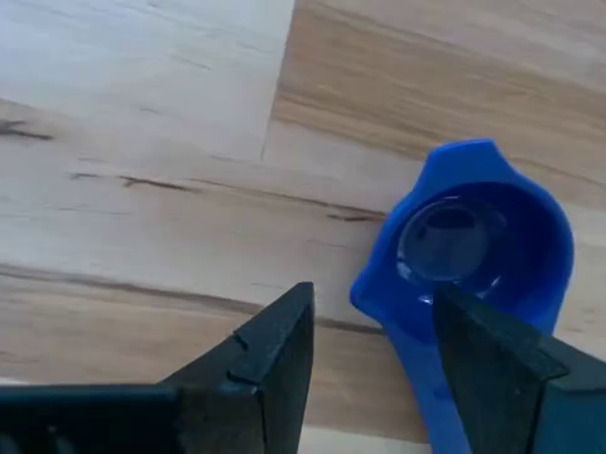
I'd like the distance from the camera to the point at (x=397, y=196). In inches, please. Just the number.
4.7
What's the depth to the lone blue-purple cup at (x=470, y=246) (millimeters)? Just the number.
118
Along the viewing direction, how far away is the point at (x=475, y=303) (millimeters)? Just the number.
87
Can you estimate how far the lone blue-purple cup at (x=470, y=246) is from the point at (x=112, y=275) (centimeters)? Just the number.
10.8
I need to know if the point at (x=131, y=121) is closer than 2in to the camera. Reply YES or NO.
NO
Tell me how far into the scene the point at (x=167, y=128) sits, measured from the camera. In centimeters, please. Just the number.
11.5
